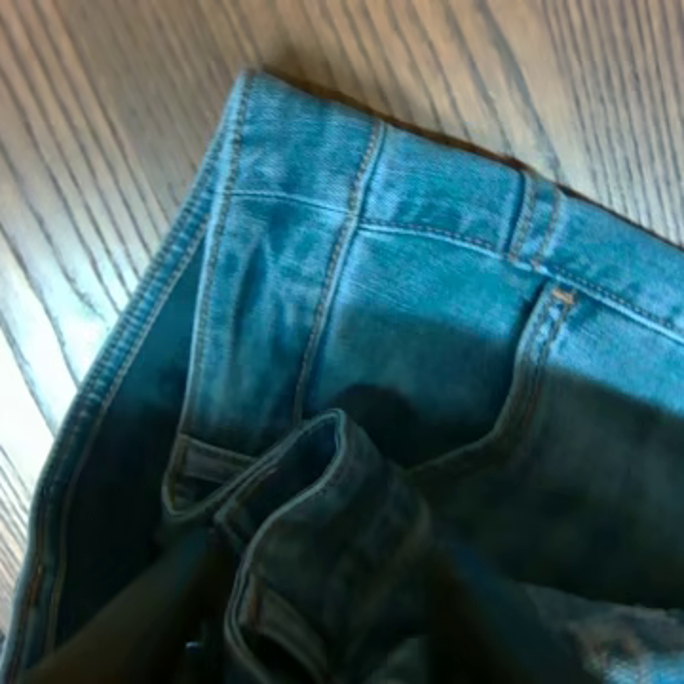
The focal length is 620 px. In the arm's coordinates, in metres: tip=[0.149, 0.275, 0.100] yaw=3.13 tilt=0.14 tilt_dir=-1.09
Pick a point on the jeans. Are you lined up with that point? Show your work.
Jeans: pixel (422, 367)
Spot straight below the gripper: (347, 353)
Gap right in the image: about 0.023 m
Gap up in the image: about -0.004 m
Image right, in the arm's axes = (cos(yaw), sin(yaw)) = (cos(3.13), sin(3.13)) = (-1.000, 0.012)
Image up, in the arm's axes = (-sin(yaw), cos(yaw)) = (-0.012, -1.000)
Move = gap right * image right + gap up * image up = 0.023 * (-1.000, 0.012) + (-0.004) * (-0.012, -1.000) = (-0.023, 0.004) m
Goal = tip + move = (0.149, 0.275) + (-0.023, 0.004) = (0.126, 0.279) m
Length of the move = sqrt((-0.023)^2 + 0.004^2) = 0.023 m
Lined up (within 0.02 m)? 0.023 >= 0.02, so no
